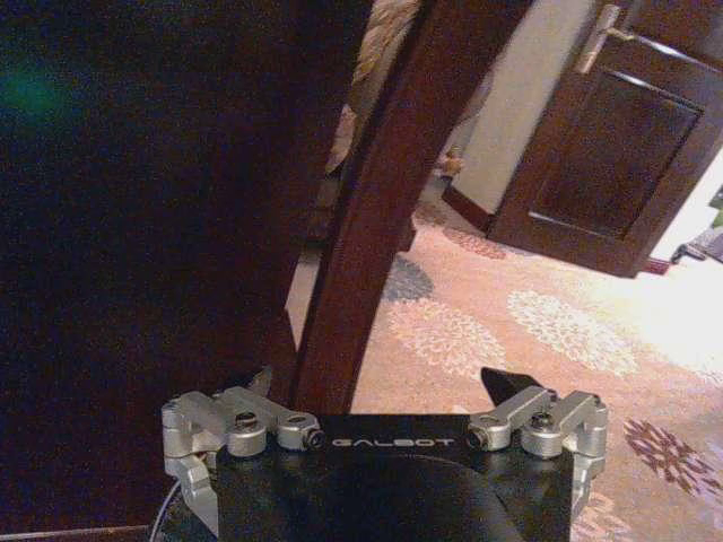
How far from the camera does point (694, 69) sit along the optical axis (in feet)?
5.833

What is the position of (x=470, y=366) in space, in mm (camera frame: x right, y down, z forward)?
(275, 225, 1071)

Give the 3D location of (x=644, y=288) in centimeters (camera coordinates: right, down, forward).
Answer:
(143.4, 7.4, 218.8)

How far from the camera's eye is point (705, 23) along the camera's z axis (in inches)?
67.06

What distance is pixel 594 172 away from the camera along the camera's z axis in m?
1.947

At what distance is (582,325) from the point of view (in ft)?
4.987

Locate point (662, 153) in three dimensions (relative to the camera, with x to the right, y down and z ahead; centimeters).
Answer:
(134.9, -53.3, 193.4)

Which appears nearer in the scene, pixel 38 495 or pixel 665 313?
pixel 38 495

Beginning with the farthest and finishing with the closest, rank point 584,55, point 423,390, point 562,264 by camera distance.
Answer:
point 562,264, point 584,55, point 423,390

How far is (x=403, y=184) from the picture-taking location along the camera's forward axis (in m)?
0.406

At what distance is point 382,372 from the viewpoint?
0.946 m

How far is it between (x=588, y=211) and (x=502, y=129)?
556 mm

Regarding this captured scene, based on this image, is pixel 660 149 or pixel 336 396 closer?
pixel 336 396

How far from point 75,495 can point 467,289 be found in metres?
1.216

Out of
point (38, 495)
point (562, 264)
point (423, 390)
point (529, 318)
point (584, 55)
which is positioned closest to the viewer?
point (38, 495)

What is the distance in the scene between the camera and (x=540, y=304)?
156.4 cm

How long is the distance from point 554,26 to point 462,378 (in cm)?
169.9

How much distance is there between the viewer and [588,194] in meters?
1.994

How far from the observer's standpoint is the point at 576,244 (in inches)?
82.85

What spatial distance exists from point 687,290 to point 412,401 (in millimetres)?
2302

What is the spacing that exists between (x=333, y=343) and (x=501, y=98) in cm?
205.7

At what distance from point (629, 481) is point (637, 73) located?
5.300 ft

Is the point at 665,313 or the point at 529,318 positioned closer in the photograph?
the point at 529,318
